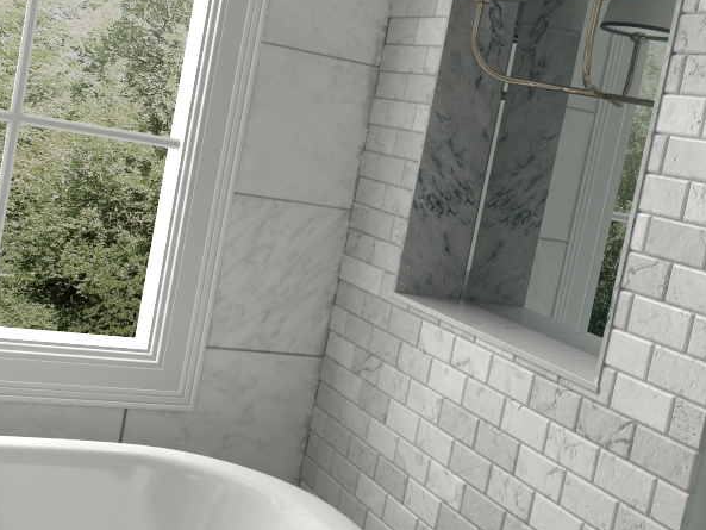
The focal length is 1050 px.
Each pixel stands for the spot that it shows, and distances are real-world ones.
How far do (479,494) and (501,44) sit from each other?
1022mm

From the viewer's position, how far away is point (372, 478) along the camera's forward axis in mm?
2470

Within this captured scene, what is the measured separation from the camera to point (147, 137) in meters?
2.43

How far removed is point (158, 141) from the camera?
2.44 m

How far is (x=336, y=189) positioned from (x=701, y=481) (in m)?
1.24

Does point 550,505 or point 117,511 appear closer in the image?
point 550,505

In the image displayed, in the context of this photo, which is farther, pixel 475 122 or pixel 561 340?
pixel 475 122

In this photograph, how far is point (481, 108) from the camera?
2.47 metres

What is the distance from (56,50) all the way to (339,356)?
5.24 meters

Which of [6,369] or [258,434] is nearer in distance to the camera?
[6,369]

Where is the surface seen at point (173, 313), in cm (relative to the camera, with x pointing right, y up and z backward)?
(-43, -12, -252)

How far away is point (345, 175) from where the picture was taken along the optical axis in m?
2.66

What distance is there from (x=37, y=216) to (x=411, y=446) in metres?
5.58

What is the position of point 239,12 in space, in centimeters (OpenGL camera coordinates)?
(-26, 59, -244)

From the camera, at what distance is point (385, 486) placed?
7.93 ft

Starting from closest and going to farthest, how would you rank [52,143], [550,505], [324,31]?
[550,505] < [324,31] < [52,143]

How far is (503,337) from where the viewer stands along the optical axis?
84.4 inches

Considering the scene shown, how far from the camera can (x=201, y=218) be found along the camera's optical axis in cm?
250

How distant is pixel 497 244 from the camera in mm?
2453

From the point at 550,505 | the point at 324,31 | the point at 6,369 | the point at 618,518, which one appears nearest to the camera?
the point at 618,518

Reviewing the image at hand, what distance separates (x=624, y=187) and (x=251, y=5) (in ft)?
3.12

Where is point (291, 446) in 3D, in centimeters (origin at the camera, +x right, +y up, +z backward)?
(-16, -47, -275)

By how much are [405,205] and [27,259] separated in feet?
18.0
